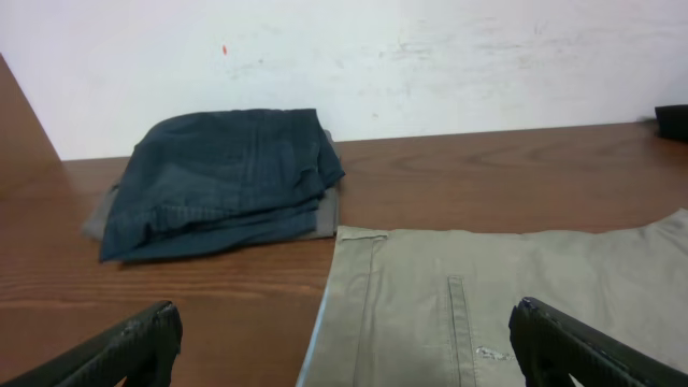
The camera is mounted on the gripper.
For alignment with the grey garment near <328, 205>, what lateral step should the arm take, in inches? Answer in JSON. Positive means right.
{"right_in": -0.8}
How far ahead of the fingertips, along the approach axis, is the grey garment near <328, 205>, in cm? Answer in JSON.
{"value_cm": 29.3}
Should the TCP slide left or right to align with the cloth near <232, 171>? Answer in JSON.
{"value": "left"}
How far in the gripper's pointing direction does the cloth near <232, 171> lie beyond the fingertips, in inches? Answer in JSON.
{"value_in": 12.9}
